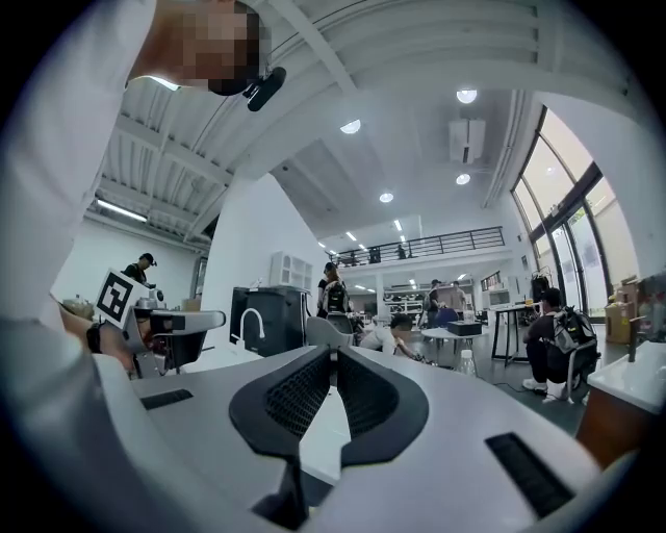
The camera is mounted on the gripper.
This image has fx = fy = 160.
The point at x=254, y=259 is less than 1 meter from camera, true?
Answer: no
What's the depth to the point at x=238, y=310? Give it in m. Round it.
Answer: 1.5 meters
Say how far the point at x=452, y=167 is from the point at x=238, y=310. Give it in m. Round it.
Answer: 6.5 meters
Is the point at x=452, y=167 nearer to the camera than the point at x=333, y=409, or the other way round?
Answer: the point at x=333, y=409
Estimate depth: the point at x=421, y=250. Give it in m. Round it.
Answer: 5.4 meters
